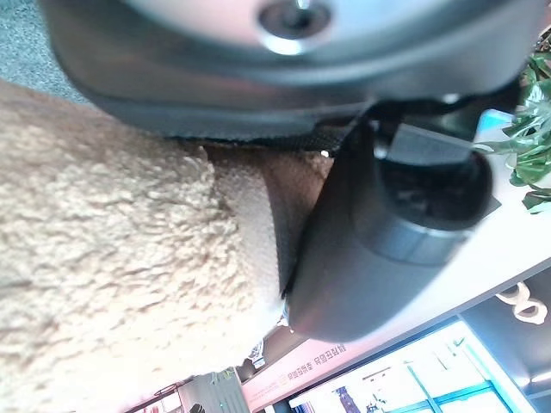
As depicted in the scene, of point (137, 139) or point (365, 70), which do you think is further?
point (137, 139)

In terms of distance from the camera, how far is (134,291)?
65 millimetres

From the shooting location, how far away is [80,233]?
0.204ft

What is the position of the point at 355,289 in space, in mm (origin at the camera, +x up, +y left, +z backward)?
(-20, -18, -70)

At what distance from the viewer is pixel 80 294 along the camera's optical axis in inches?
2.34

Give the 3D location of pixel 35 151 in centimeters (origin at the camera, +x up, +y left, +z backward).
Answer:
(1.5, 5.9, -6.0)

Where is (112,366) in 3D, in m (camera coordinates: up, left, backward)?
(-0.036, 0.042, -0.063)

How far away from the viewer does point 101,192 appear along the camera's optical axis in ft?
0.21

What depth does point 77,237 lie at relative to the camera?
6.2cm

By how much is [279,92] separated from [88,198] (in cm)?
5.2

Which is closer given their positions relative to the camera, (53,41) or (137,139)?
(53,41)

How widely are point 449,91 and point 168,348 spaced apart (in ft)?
0.29

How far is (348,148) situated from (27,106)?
82 mm

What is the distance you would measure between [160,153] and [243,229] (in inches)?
1.20

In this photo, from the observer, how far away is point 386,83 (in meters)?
0.05

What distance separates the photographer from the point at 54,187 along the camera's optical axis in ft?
0.20

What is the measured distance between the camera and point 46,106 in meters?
0.07

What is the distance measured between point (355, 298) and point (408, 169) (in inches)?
1.46

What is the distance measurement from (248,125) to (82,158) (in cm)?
4.2

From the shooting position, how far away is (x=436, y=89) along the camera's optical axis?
0.05 m
